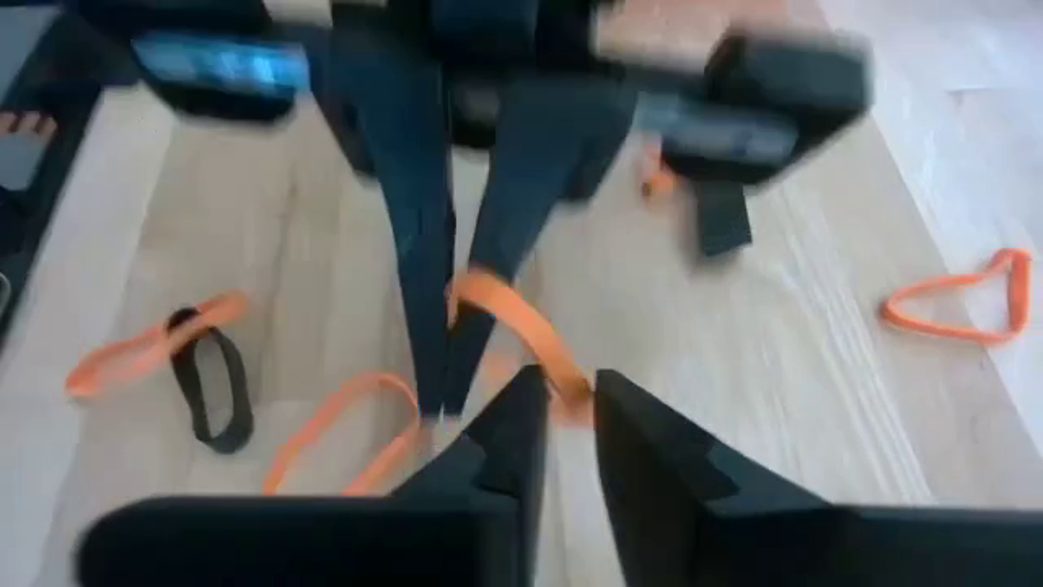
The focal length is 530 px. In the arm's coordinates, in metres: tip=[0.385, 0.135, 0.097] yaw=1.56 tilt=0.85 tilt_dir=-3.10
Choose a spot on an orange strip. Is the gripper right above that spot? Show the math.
Orange strip: at (1012, 258)
Spot straight below the gripper: (569, 473)
Gap right in the picture ≈ 0.208 m
Gap up in the picture ≈ 0.093 m
Picture right, in the arm's axes = (cos(yaw), sin(yaw)) = (cos(1.56), sin(1.56)) = (0.011, 1.000)
Picture up, in the arm's axes = (-sin(yaw), cos(yaw)) = (-1.000, 0.011)
Move = gap right * picture right + gap up * picture up = 0.208 * (0.011, 1.000) + 0.093 * (-1.000, 0.011) = (-0.091, 0.209) m
New position = tip + move = (0.385, 0.135) + (-0.091, 0.209) = (0.294, 0.344) m
Distance to move = sqrt((-0.091)^2 + 0.209^2) = 0.228 m
Lined up (within 0.02 m)? 0.228 >= 0.02, so no
